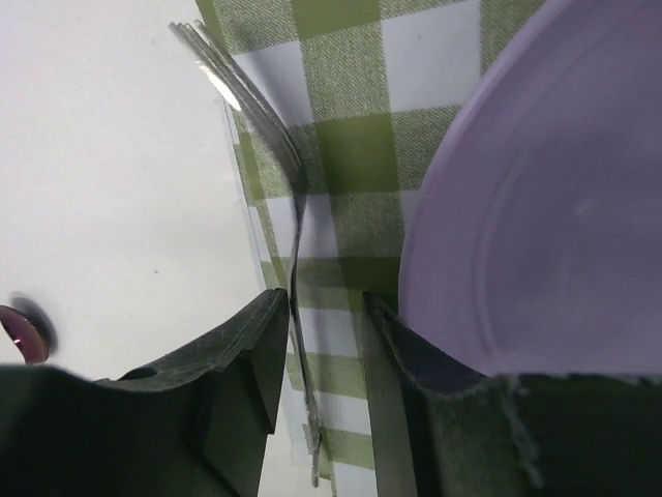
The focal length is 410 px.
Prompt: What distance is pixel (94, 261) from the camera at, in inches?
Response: It's 8 inches away.

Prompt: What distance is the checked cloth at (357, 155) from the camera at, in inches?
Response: 5 inches.

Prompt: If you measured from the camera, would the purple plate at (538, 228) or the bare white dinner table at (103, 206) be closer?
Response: The purple plate, it seems.

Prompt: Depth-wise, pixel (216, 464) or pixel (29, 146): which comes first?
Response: Going with pixel (216, 464).

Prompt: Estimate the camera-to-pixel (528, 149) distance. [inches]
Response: About 4 inches from the camera.

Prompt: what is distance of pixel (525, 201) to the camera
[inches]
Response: It's roughly 4 inches from the lens.

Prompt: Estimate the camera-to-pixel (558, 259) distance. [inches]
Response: I'd estimate 5 inches.

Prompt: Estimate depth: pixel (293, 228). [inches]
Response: I'd say 6 inches.

